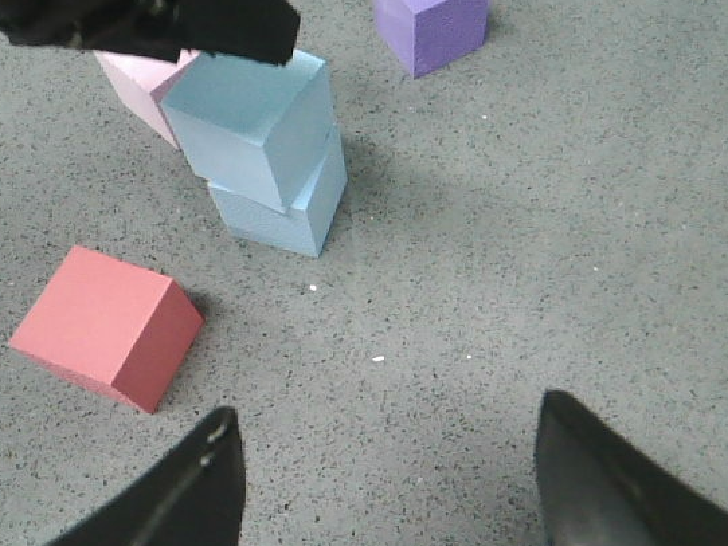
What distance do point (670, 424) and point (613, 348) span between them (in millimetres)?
51

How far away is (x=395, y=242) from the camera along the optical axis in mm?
422

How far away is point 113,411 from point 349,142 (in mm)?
227

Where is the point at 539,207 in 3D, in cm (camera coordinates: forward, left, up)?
(42.8, -11.4, 4.3)

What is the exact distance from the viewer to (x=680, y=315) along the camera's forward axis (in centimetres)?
39.0

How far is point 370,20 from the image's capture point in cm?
50.7

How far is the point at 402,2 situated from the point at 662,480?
0.406 meters

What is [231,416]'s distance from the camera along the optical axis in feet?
0.358

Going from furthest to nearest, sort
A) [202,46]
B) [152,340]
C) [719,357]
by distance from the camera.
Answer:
[719,357] → [152,340] → [202,46]

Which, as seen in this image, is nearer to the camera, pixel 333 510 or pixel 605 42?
pixel 333 510

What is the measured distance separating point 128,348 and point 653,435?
282 millimetres

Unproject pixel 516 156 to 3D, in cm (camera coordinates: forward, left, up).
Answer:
(44.6, -10.4, 7.9)

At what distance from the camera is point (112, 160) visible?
18.15 inches

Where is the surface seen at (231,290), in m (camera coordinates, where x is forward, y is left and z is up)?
(0.413, 0.082, -0.011)

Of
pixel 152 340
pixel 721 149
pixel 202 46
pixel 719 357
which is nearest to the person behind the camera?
pixel 202 46

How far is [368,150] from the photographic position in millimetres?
455

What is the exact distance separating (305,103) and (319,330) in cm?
13.6

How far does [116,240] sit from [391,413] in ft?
0.689

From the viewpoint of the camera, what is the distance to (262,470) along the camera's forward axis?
0.365 m

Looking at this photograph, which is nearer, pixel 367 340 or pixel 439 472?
pixel 439 472

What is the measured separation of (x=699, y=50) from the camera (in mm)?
479

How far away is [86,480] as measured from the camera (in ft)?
1.205
